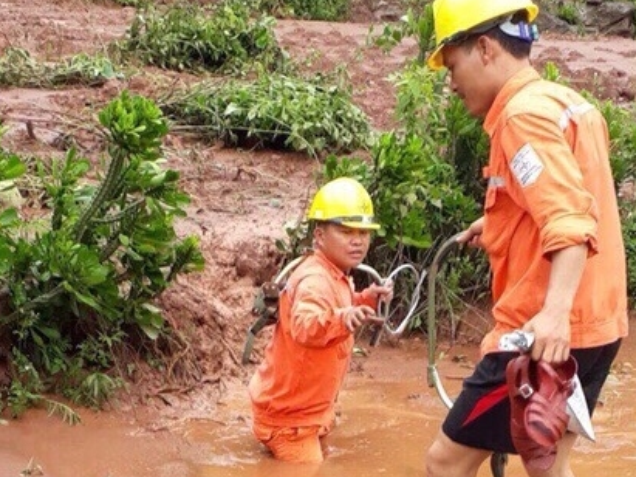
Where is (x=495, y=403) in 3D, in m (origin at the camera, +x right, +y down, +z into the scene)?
(0.47, 0.43, 3.62)

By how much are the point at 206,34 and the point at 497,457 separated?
723 cm

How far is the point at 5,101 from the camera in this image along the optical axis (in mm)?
8884

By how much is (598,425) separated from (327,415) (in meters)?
1.38

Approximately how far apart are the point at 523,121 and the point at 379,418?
3.06m

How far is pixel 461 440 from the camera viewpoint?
12.2 feet

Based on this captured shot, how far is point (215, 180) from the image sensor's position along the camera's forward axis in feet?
27.4

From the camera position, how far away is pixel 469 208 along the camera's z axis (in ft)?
24.4

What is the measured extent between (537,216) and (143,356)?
3.11m

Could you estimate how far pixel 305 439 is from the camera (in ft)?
18.8

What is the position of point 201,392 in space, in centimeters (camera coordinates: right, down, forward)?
(-54, 71, 637)

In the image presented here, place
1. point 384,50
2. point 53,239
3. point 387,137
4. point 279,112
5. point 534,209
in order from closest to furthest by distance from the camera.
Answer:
point 534,209 → point 53,239 → point 387,137 → point 279,112 → point 384,50

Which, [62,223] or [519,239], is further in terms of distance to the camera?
[62,223]

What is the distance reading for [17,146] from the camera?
787 centimetres

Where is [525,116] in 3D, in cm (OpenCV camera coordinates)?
(54, -32, 360)

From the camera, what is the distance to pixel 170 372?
20.7 ft

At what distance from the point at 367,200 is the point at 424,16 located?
7.20 feet

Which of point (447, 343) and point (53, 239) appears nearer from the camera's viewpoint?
point (53, 239)

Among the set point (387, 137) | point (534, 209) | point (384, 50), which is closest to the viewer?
point (534, 209)

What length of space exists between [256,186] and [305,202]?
38 centimetres

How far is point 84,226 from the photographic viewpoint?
582 centimetres

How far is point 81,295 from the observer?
570 cm
